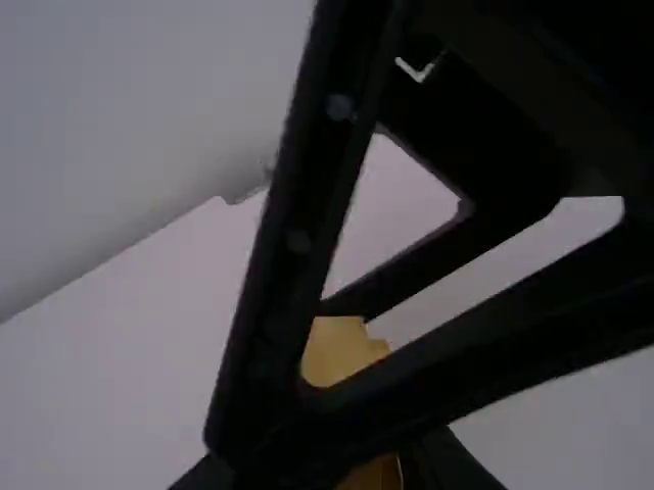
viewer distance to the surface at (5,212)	340 mm
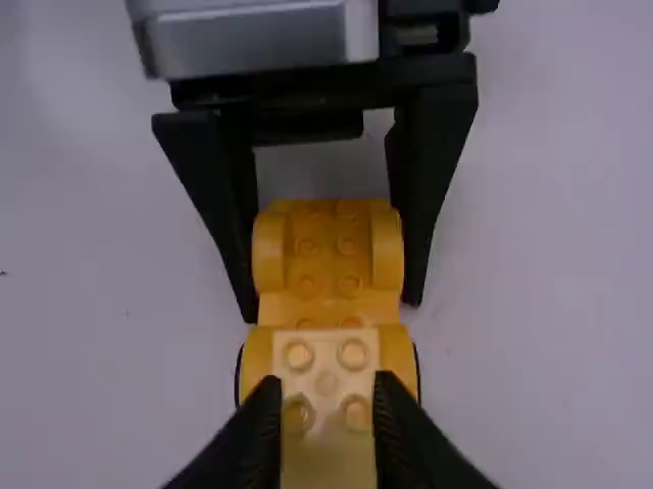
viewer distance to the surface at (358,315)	143 mm
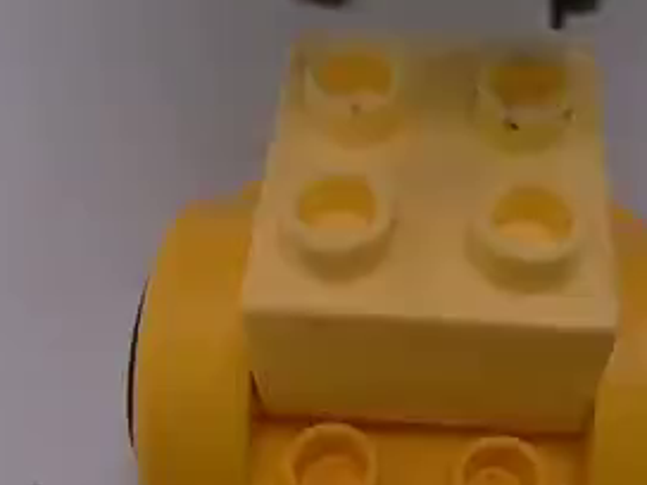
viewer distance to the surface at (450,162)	87 mm
